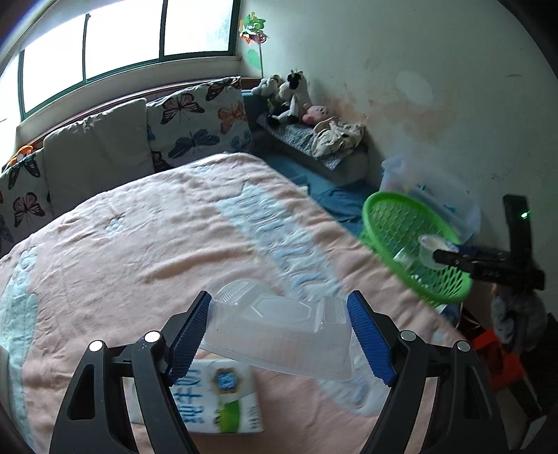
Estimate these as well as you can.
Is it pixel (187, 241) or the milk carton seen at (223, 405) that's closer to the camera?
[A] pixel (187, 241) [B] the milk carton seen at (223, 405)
B
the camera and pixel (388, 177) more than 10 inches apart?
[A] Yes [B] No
A
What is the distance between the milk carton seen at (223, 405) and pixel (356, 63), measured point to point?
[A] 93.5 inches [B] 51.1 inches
B
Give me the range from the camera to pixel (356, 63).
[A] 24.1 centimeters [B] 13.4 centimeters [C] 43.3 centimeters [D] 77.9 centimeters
D
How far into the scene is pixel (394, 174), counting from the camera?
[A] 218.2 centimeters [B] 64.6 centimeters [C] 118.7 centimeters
B
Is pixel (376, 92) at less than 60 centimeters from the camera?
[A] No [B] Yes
A
